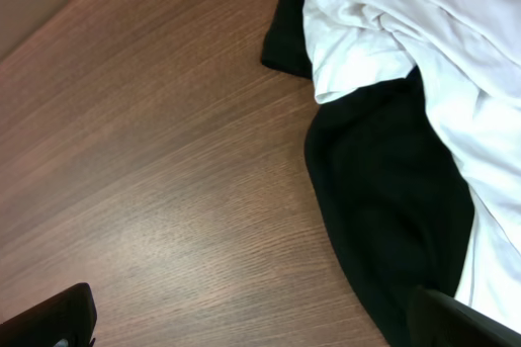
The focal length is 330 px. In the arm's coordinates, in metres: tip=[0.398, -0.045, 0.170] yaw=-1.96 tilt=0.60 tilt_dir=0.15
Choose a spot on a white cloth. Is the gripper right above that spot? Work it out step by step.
White cloth: at (497, 50)
Going straight down, the gripper lands at: (329, 244)
Error right in the picture ~ 0.108 m
Error up in the picture ~ 0.127 m
Picture right, in the arm's axes = (cos(yaw), sin(yaw)) = (cos(-1.96), sin(-1.96)) = (-0.379, -0.925)
Picture up, in the arm's axes = (-sin(yaw), cos(yaw)) = (0.925, -0.379)
Move = error right * picture right + error up * picture up = 0.108 * (-0.379, -0.925) + 0.127 * (0.925, -0.379) = (0.077, -0.148) m
Goal = tip + move = (0.398, -0.045) + (0.077, -0.148) = (0.475, -0.193) m
Length of the move = sqrt(0.077**2 + (-0.148)**2) = 0.167 m
Lined up (within 0.02 m)? 0.167 >= 0.02, so no
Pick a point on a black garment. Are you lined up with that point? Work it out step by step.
Black garment: at (391, 188)
Going straight down, the gripper lands at: (329, 244)
Error right in the picture ~ 0.043 m
Error up in the picture ~ 0.041 m
Picture right, in the arm's axes = (cos(yaw), sin(yaw)) = (cos(-1.96), sin(-1.96)) = (-0.379, -0.925)
Picture up, in the arm's axes = (-sin(yaw), cos(yaw)) = (0.925, -0.379)
Move = error right * picture right + error up * picture up = 0.043 * (-0.379, -0.925) + 0.041 * (0.925, -0.379) = (0.022, -0.055) m
Goal = tip + move = (0.398, -0.045) + (0.022, -0.055) = (0.420, -0.100) m
Length of the move = sqrt(0.022**2 + (-0.055)**2) = 0.059 m
Lined up (within 0.02 m)? 0.059 >= 0.02, so no
